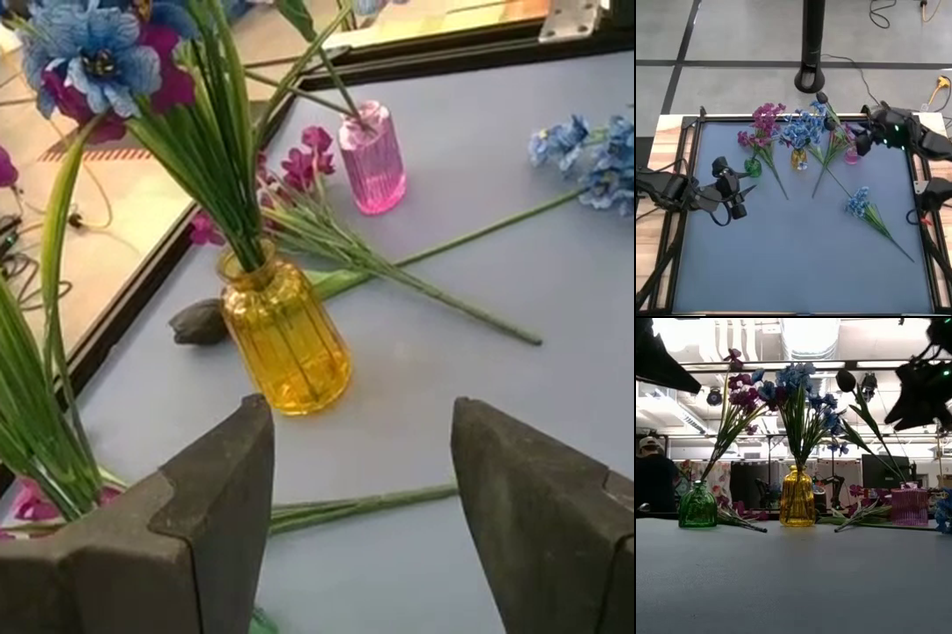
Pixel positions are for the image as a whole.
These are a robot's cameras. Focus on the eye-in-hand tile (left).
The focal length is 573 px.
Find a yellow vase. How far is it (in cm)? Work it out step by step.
Location: (282, 335)
Opposite edges: (239, 351), (322, 304)
Size in the image = √((322 - 239)² + (351 - 304)²) = 95 px
Actual size ≈ 5.7 cm
Depth = focal length × actual size / size in the image = 573 × 5.7 / 95 = 34.4 cm
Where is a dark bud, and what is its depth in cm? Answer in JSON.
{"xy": [199, 321], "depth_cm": 43.7}
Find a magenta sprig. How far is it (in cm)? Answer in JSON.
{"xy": [300, 168], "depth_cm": 53.2}
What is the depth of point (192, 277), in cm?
51.8
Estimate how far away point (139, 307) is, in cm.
50.9
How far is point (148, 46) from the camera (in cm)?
18.6
